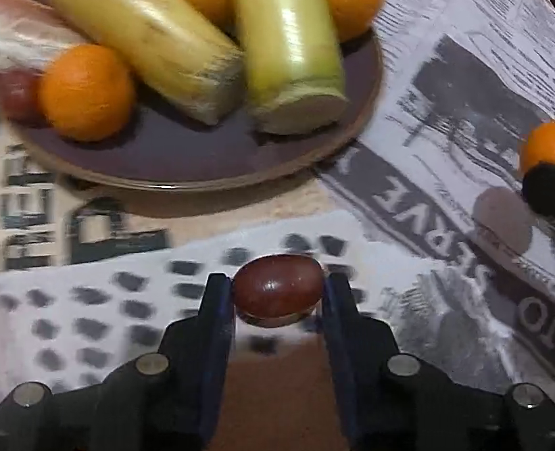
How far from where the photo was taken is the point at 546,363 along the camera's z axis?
144 millimetres

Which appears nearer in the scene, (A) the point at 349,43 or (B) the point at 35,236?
(B) the point at 35,236

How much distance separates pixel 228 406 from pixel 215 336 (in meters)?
0.04

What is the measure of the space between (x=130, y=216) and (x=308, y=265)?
0.239 ft

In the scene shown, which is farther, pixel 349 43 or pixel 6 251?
pixel 349 43

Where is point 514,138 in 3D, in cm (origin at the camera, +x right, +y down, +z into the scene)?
(12.7, -4.3, 19.3)

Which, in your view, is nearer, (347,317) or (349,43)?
(347,317)

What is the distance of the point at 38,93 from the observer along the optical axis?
0.13 m

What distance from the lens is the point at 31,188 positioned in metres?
0.15

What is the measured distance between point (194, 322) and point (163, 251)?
5.7cm

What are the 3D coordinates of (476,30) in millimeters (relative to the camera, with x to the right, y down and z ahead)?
(130, -123, 225)

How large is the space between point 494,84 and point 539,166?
4.84 inches

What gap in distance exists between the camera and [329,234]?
15.4 centimetres

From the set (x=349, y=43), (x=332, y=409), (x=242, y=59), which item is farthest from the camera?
(x=349, y=43)

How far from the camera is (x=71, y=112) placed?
0.13 m

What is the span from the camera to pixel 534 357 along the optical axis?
0.473 feet

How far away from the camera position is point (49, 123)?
0.432ft

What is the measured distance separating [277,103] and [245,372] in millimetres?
91

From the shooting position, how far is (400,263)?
15.4cm

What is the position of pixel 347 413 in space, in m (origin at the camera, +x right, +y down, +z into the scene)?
(0.014, 0.039, 0.079)

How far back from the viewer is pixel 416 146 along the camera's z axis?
181mm

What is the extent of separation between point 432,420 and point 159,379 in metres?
0.05

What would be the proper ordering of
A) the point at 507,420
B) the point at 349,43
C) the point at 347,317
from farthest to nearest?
the point at 349,43 > the point at 347,317 > the point at 507,420
